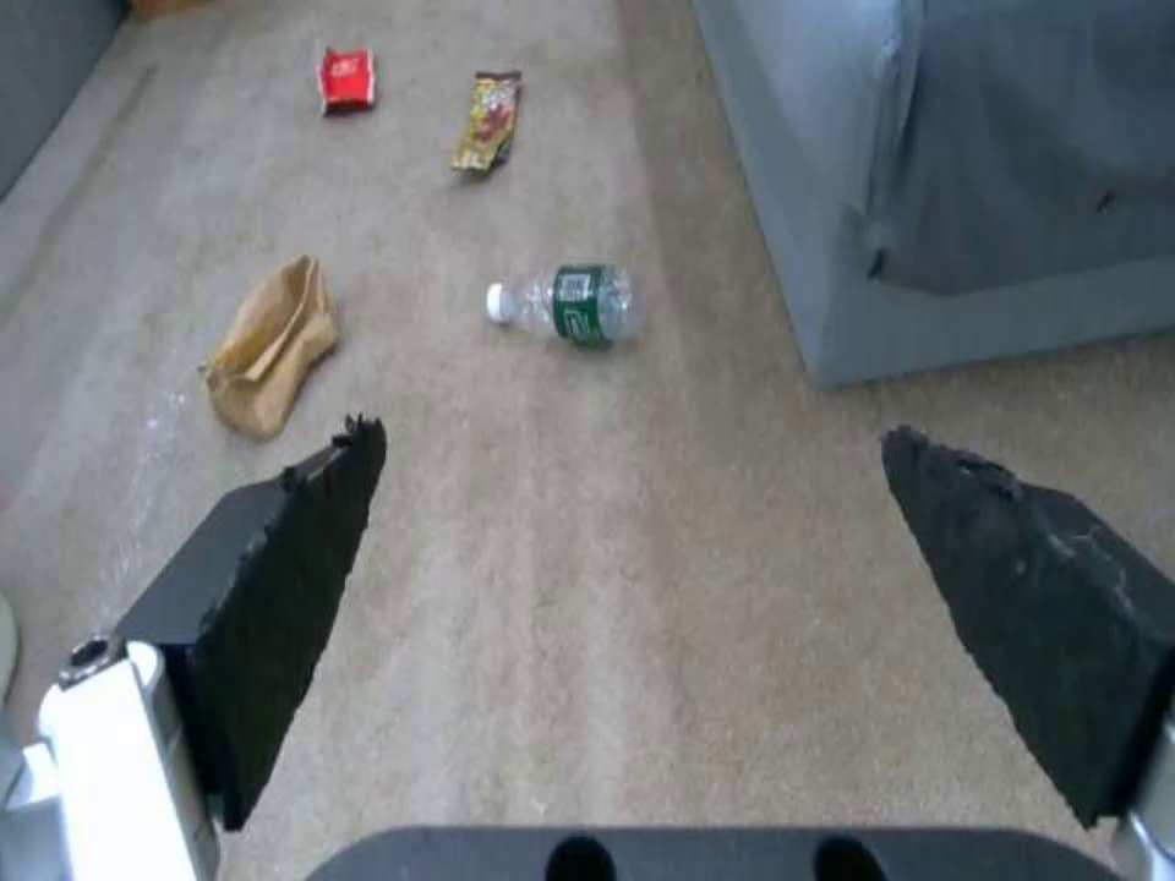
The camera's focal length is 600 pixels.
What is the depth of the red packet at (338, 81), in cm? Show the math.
Real size ≈ 9.3 cm
Opposite edges: (318, 81), (375, 81)
Size in the image = 375 - 318 = 57 px
Depth = focal length · real size / size in the image = 600 · 9.3 / 57 = 97.9 cm
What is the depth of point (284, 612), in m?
0.080
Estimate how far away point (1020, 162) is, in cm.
36.2
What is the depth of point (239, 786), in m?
0.071
